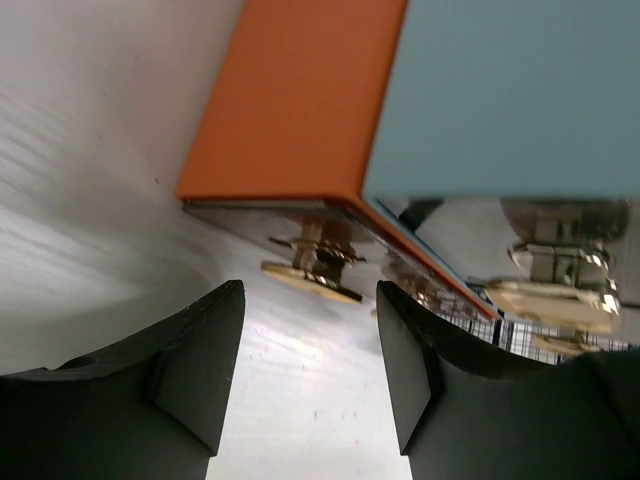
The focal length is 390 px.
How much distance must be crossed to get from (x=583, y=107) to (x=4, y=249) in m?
0.132

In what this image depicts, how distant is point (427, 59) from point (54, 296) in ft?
0.379

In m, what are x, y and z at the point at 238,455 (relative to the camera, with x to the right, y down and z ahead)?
(-0.037, 0.091, 0.168)

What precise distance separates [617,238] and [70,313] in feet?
0.447

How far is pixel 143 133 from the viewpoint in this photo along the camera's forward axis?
12.6cm

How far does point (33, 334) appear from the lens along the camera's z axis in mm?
105

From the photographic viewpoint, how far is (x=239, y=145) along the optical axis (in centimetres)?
11.8

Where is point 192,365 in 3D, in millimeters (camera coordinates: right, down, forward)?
(-31, 28, 93)

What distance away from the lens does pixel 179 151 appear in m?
0.136

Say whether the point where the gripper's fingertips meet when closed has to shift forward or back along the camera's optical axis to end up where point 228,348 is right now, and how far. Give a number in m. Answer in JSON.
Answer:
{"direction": "back", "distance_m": 0.024}

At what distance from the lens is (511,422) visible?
0.164ft

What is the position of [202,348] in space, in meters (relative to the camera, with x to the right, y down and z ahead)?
(-0.031, 0.026, 0.100)

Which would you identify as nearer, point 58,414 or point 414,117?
point 58,414

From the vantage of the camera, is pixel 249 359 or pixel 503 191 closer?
pixel 503 191

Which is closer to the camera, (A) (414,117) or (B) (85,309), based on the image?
(A) (414,117)

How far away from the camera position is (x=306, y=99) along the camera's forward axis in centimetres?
10.6

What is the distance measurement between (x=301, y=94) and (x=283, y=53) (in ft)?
0.071

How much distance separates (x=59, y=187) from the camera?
0.353ft

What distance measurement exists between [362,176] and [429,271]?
5.6cm

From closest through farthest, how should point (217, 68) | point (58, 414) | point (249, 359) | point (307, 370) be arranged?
point (58, 414), point (217, 68), point (249, 359), point (307, 370)

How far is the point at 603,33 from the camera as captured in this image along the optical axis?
0.223ft

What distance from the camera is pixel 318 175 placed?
3.72 inches

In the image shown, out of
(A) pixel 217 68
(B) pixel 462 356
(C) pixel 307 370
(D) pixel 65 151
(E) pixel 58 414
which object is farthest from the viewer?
(C) pixel 307 370

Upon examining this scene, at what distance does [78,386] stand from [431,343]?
0.065 m

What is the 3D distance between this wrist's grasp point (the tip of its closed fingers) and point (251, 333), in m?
0.039

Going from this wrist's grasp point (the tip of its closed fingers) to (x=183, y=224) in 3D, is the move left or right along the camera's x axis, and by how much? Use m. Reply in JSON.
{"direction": "left", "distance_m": 0.044}

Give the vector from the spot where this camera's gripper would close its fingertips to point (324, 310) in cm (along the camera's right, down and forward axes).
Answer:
(0.7, 1.9, 6.3)
